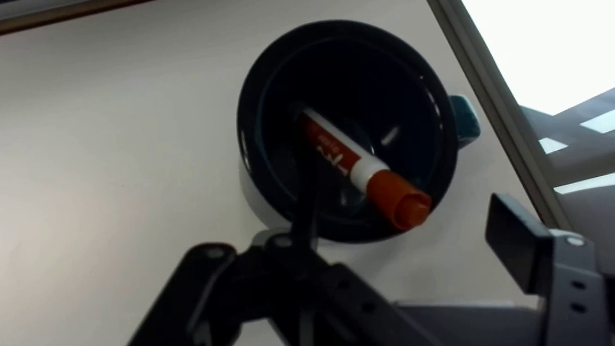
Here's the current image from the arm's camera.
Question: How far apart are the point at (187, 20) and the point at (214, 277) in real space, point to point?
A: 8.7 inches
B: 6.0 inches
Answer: A

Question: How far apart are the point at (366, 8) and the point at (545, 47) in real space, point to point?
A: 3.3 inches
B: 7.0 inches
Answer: B

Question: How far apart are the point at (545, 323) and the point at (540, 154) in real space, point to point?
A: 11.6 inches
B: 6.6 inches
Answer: A

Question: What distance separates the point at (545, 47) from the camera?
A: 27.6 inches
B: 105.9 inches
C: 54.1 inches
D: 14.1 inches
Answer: D

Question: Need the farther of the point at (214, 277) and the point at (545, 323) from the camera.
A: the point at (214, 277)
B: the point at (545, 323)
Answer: A

